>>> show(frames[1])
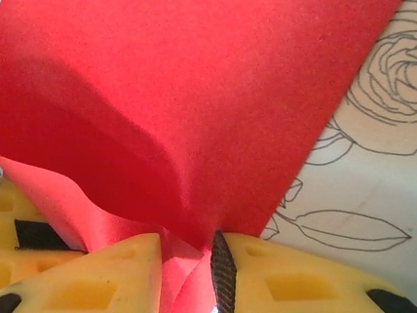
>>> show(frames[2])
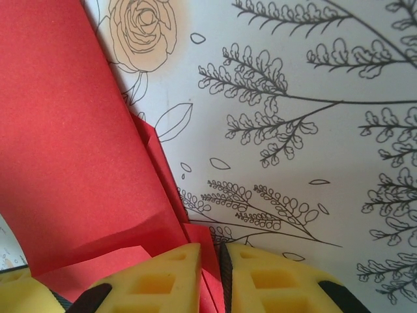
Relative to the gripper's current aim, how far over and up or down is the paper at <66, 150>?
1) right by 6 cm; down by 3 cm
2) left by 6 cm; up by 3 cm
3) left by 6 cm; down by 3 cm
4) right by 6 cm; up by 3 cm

2

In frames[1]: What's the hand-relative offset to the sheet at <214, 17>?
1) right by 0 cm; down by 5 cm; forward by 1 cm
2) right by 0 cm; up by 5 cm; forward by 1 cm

2

